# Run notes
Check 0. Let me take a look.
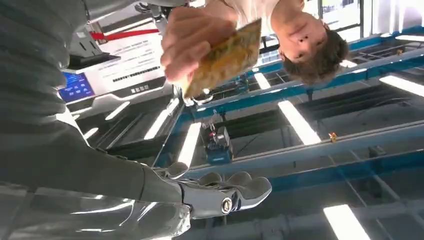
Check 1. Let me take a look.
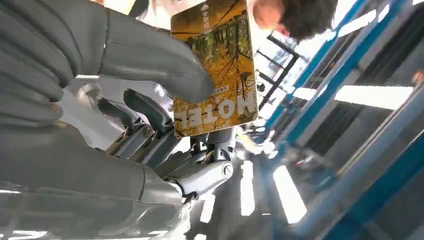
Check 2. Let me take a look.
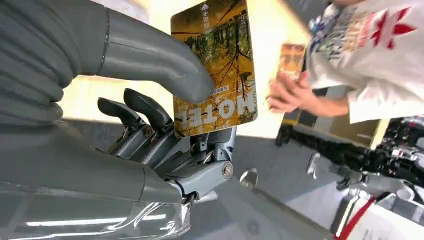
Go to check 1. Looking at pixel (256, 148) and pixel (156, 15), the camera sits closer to pixel (156, 15).
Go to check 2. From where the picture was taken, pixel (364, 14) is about 0.75 m away.
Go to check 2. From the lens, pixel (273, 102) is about 0.55 m away.
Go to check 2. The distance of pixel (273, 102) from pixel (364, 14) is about 0.53 m.
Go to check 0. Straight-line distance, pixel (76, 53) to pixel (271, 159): 2.09 m.
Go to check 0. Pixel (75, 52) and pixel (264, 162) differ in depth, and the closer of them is pixel (75, 52).
